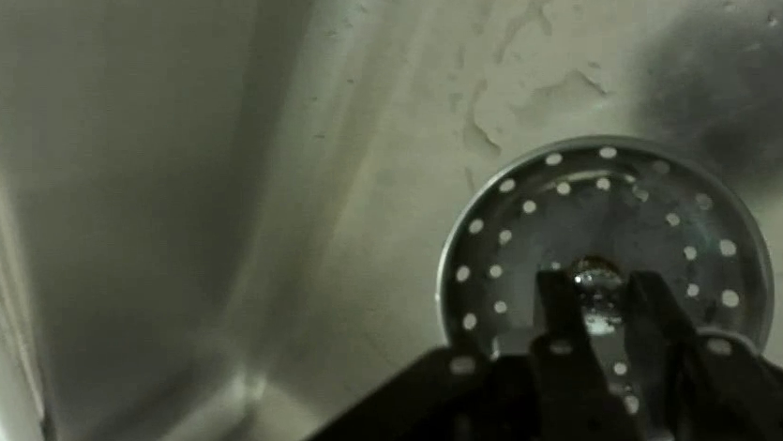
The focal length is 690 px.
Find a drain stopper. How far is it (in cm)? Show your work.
Location: (593, 227)
Opposite edges: (444, 250), (761, 237)
Size in pixels = √((761 − 444)² + (250 − 237)²) = 317 px
Real size ≈ 7.9 cm
Depth = focal length × real size ÷ size in pixels = 690 × 7.9 ÷ 317 = 17.2 cm
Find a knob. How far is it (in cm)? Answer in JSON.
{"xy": [600, 290], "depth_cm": 16.8}
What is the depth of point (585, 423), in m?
0.097
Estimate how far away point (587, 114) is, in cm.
20.9
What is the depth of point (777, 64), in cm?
17.2
